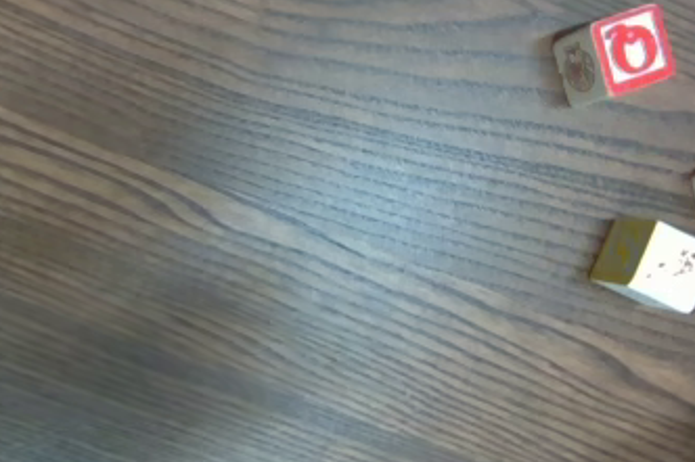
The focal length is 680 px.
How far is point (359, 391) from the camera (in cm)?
29.6
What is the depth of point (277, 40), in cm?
28.1
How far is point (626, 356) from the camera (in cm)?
30.7
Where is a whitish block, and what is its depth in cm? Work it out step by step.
Pixel: (654, 264)
Edges: (639, 299), (671, 229)
Apparent size = sqrt((671 - 639)**2 + (299 - 229)**2) = 77 px
Actual size ~ 3.1 cm
Distance from the camera = focal length * actual size / apparent size = 680 * 3.1 / 77 = 27.4 cm
